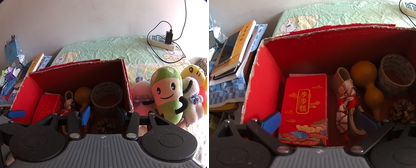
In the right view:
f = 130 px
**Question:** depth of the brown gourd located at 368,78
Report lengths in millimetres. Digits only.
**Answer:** 215

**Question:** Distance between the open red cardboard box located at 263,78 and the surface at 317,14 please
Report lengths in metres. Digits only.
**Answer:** 0.388

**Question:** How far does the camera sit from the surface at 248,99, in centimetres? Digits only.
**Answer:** 14.3

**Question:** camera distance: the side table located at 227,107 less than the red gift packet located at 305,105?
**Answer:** no

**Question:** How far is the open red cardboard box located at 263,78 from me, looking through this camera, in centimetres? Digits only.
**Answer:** 18.5

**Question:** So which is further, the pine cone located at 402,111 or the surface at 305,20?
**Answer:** surface at 305,20

